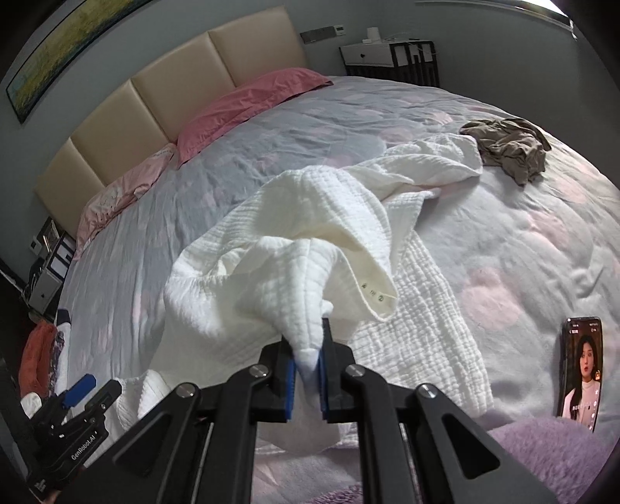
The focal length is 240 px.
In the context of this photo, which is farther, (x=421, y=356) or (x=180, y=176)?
(x=180, y=176)

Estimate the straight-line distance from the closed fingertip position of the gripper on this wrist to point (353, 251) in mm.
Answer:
74

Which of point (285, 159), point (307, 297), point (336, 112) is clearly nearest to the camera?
point (307, 297)

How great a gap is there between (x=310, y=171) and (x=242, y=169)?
364mm

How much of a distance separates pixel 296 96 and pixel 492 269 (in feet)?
3.191

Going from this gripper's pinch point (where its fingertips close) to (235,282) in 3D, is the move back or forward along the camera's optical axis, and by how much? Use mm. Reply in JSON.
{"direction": "forward", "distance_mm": 37}

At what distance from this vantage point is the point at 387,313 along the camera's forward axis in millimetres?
192

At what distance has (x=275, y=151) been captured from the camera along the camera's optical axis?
523mm

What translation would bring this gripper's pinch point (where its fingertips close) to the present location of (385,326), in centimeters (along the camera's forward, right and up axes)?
(8.1, 7.3, -2.6)

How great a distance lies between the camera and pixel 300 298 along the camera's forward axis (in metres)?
0.112

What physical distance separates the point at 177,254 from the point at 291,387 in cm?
42.5

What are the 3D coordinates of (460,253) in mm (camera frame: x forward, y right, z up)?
(222, 169, 8)

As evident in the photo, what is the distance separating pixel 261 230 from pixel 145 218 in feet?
1.920

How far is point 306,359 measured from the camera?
3.62 inches

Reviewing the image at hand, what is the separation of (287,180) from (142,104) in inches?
49.77

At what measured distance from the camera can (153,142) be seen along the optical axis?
38.76 inches

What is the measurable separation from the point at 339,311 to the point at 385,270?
0.048 metres

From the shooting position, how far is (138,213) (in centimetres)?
67.0

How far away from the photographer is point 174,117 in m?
0.961

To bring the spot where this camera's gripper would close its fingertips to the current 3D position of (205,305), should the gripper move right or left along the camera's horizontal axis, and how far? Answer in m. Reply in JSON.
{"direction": "left", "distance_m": 0.079}

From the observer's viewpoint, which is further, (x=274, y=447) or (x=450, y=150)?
(x=450, y=150)

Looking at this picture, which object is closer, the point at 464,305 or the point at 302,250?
the point at 302,250

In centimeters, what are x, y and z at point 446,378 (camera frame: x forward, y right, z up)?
(16.0, 12.1, -10.2)

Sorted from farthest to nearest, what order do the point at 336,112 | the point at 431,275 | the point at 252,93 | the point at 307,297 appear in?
the point at 252,93 → the point at 336,112 → the point at 431,275 → the point at 307,297

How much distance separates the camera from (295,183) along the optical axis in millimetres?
231

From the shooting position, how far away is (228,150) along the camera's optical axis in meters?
0.658

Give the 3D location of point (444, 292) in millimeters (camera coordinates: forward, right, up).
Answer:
(206, 137, -32)
